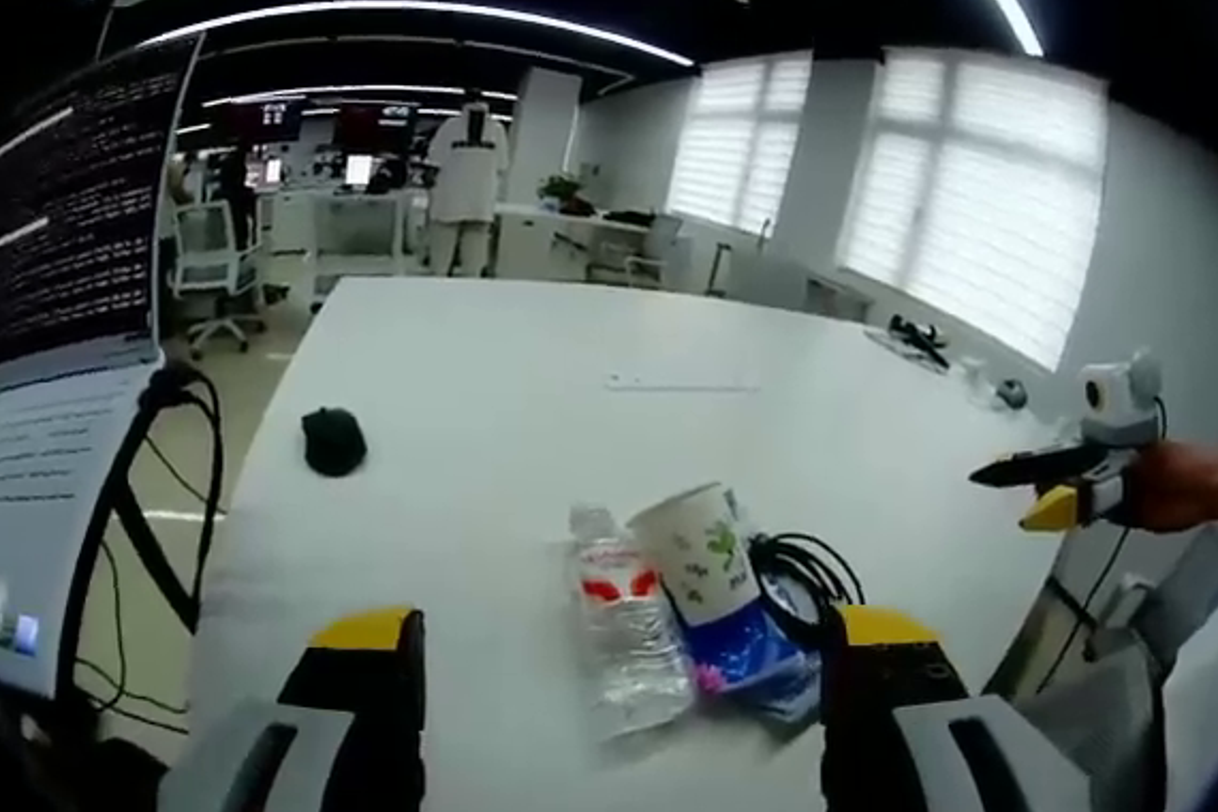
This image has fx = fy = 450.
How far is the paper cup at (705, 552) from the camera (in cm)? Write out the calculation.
Actual size ≈ 5.5 cm
Endpoints: (660, 574), (740, 537)
Size in pixels = √((740 − 660)² + (574 − 537)²) = 88 px
Distance = focal length × actual size / size in pixels = 450 × 5.5 / 88 = 28.1 cm
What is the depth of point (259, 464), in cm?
33.5
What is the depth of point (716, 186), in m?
4.087
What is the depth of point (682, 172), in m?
4.553
